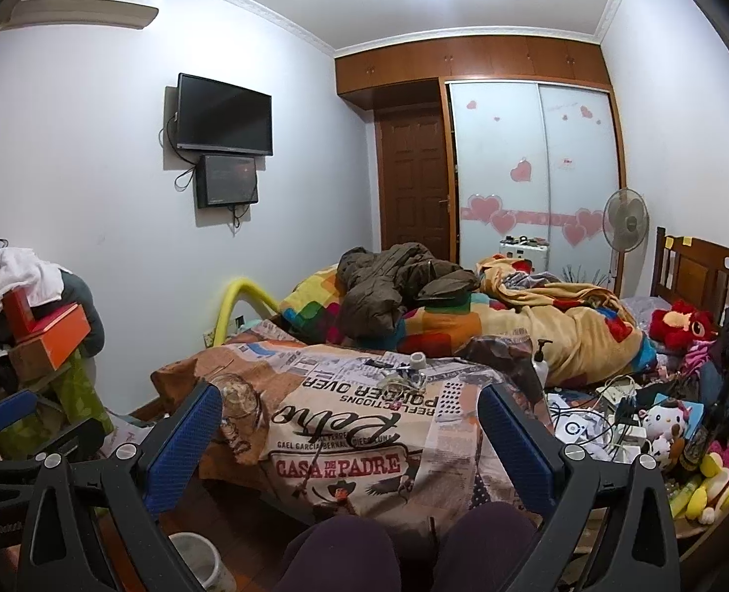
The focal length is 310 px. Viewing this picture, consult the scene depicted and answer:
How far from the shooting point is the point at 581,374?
0.711 metres

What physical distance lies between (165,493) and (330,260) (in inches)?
102.68

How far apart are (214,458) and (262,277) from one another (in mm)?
1447

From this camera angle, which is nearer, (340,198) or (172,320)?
(172,320)

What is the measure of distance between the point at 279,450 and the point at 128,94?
158.7 cm

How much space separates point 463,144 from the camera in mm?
2203

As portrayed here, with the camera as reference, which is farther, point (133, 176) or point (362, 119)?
point (362, 119)

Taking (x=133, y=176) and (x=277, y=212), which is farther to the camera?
(x=277, y=212)

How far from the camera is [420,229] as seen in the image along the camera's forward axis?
3186 mm

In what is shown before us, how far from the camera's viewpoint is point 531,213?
6.967 ft

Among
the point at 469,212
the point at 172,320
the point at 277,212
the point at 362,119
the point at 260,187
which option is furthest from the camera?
the point at 362,119

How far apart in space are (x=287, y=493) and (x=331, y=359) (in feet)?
1.335

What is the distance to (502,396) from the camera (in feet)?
0.341

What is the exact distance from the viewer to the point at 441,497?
17.00 inches

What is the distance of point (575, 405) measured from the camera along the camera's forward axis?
0.644 m

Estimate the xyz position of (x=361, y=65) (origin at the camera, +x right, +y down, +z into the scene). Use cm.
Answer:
(0.6, -218.8, 229.1)

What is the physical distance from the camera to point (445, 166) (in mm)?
2876

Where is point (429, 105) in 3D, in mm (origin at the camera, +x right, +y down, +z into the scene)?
(713, -2023, 2741)

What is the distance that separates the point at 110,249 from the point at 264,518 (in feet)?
4.023

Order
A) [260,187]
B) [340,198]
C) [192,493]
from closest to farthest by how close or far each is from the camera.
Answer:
[192,493] → [260,187] → [340,198]

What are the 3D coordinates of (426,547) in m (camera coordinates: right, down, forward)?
(0.119, 0.450, 0.400)

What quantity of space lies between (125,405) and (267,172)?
162.7 centimetres

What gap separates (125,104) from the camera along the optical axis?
0.858 m
